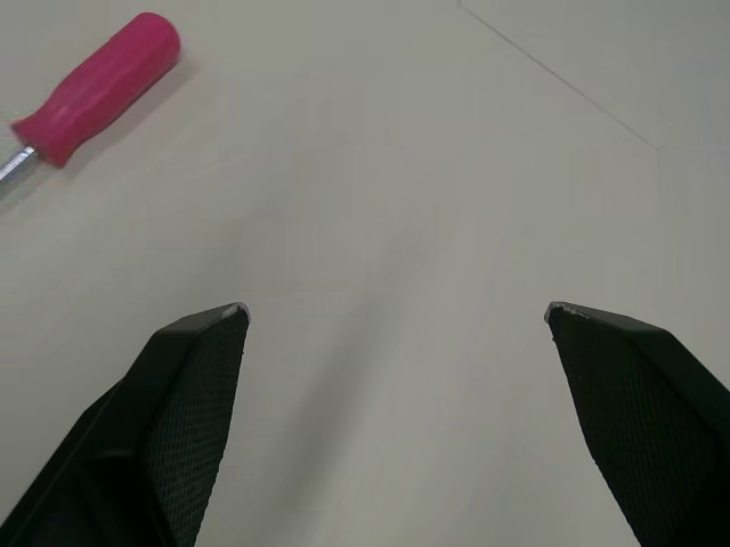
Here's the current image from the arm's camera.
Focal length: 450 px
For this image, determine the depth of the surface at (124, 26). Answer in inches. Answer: Roughly 7.6 in
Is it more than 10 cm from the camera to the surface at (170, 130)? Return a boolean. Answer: True
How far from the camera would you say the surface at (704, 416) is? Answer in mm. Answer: Roughly 57 mm
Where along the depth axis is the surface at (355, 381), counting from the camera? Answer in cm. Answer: Roughly 19.1 cm
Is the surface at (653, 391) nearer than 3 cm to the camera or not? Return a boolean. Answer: False
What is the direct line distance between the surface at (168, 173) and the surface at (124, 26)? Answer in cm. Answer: Roughly 6.7 cm
